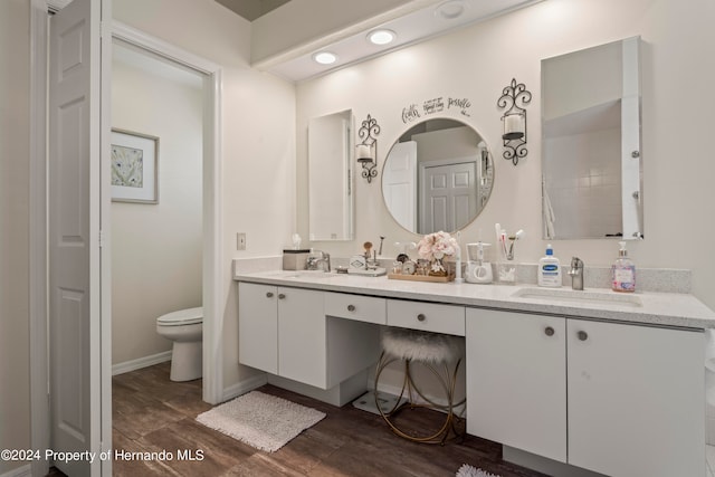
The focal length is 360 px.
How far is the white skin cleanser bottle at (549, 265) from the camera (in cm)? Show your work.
Endpoints: (549, 243), (549, 287)
Real size ≈ 22.1 cm
Apparent size = 287 - 243 = 44 px
Depth = focal length * real size / apparent size = 360 * 22.1 / 44 = 180.8 cm
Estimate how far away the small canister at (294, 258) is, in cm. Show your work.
Endpoints: (282, 256), (309, 256)
Real size ≈ 20.8 cm
Apparent size = 309 - 282 = 27 px
Depth = focal length * real size / apparent size = 360 * 20.8 / 27 = 277.3 cm
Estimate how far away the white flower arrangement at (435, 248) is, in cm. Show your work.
Endpoints: (417, 251), (460, 251)
Real size ≈ 24.9 cm
Apparent size = 460 - 417 = 43 px
Depth = focal length * real size / apparent size = 360 * 24.9 / 43 = 208.5 cm
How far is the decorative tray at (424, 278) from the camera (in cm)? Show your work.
Endpoints: (387, 276), (454, 280)
Real size ≈ 39.7 cm
Apparent size = sqrt((454 - 387)^2 + (280 - 276)^2) = 67 px
Depth = focal length * real size / apparent size = 360 * 39.7 / 67 = 213.3 cm
